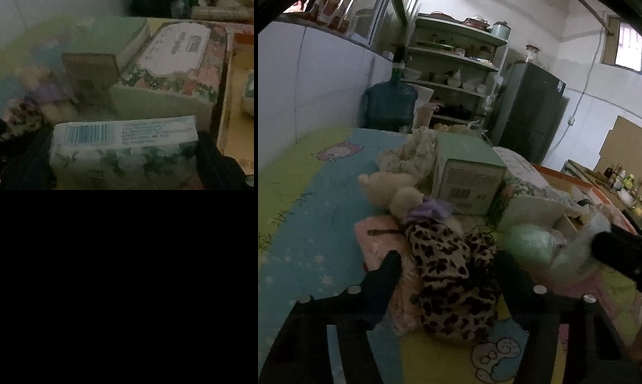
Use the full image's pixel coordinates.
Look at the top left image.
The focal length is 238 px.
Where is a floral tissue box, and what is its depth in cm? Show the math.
Position in the image: (177, 59)
Opposite edges: (127, 65), (220, 78)
Size in pixels = sqrt((220 - 127)**2 + (78 - 65)**2) = 94 px
Actual size ~ 8.1 cm
Distance from the camera = focal length * actual size / size in pixels = 238 * 8.1 / 94 = 20.5 cm
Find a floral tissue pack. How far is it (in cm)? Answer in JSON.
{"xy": [123, 154], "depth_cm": 10.3}
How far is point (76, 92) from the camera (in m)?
0.256
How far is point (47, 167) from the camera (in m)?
0.100
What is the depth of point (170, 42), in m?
0.226
